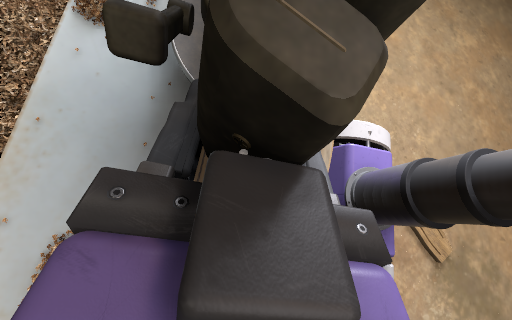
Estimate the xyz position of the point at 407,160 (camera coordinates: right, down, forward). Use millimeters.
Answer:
(827, 3, 1239)

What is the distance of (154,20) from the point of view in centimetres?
8.3

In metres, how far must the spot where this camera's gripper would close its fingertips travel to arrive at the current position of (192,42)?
0.092

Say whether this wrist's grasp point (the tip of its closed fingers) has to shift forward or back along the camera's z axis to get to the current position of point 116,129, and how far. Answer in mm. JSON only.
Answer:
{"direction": "forward", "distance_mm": 51}

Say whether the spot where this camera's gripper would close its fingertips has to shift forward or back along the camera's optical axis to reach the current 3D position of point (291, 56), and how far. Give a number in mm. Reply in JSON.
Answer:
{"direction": "back", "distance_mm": 113}

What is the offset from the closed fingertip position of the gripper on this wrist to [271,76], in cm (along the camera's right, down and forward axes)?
(1.0, 1.9, -11.2)

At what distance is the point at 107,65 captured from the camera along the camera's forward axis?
21.6 centimetres

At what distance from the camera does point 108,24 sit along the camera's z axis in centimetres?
8.3

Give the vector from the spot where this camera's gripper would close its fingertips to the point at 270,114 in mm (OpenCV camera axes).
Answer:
(10, 25, -105)

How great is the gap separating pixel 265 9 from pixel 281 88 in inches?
0.59

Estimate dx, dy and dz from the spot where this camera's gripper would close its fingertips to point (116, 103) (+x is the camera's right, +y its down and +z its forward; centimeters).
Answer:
(-12.2, -1.8, 5.6)

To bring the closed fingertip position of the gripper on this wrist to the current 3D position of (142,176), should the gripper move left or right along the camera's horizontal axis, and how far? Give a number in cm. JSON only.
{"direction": "left", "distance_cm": 2.8}

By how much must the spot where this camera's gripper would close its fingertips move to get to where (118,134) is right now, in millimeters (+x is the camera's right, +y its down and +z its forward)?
(-117, 12, 50)

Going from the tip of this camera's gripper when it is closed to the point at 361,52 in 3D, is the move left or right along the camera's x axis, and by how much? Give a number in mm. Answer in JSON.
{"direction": "right", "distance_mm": 28}

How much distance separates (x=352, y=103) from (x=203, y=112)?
4.7 centimetres

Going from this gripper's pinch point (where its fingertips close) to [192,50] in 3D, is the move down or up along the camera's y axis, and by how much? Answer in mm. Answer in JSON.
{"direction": "up", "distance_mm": 59}

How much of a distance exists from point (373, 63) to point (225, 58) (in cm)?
2.9

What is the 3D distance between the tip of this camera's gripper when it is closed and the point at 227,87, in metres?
0.105

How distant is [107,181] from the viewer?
2.60 inches

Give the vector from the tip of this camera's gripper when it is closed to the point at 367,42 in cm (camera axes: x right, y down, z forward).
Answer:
(2.9, 1.1, -10.8)
